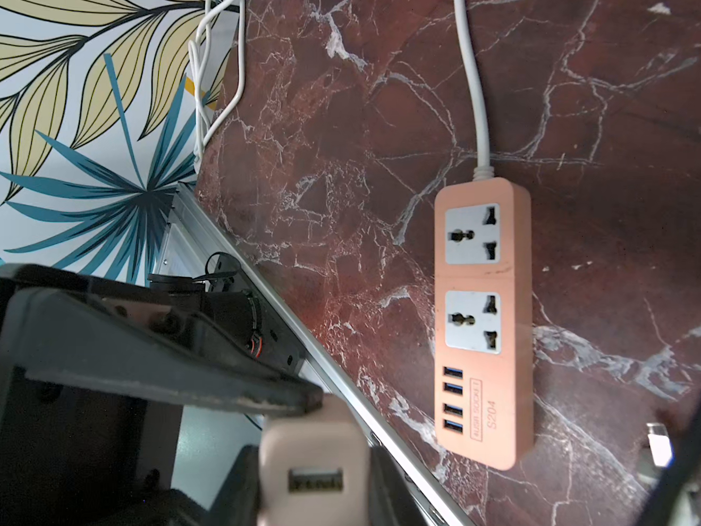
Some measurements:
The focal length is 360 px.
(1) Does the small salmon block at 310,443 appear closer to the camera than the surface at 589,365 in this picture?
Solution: Yes
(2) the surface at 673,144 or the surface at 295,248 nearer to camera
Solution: surface at 673,144
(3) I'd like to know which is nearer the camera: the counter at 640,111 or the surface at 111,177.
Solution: counter at 640,111
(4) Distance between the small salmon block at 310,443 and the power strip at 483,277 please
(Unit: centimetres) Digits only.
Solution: 17.5
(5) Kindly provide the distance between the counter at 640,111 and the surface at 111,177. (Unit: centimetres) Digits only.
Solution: 62.3
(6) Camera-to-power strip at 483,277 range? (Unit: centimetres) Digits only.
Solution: 22.8
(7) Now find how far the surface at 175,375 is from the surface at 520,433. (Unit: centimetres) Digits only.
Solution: 20.4
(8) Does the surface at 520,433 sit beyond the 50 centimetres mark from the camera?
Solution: No
